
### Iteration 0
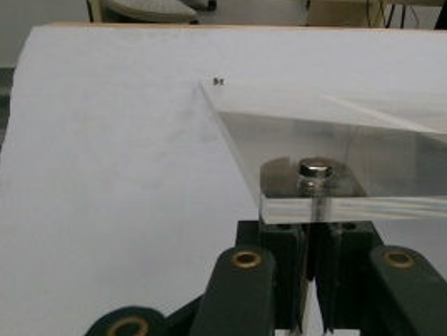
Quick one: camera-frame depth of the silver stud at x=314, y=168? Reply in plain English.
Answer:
0.088 meters.
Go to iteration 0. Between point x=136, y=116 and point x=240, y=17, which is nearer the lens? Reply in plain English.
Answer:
Point x=136, y=116, it seems.

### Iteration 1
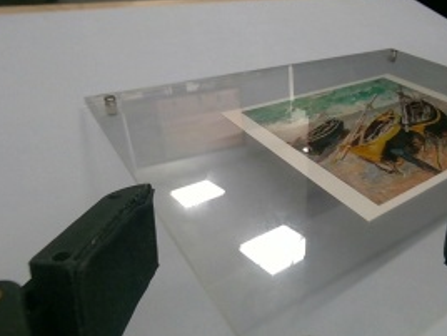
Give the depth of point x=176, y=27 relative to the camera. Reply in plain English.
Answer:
Roughly 0.378 meters from the viewpoint.

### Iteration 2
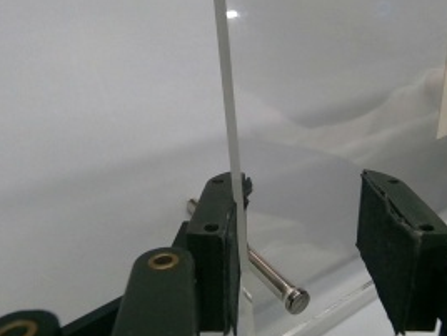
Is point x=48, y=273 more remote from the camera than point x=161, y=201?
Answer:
no
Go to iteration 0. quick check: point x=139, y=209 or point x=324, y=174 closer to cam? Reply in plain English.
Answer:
Point x=324, y=174, by the look of it.
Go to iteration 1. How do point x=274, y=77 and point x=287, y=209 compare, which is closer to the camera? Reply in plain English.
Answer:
Point x=287, y=209 is nearer.
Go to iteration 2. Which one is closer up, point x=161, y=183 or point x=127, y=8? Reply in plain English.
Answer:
That's point x=161, y=183.
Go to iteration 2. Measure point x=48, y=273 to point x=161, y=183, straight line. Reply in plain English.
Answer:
Around 0.054 meters, point to point.
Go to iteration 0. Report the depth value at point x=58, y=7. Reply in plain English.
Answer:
Around 1.199 meters.
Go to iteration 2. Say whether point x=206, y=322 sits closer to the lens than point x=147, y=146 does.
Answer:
yes
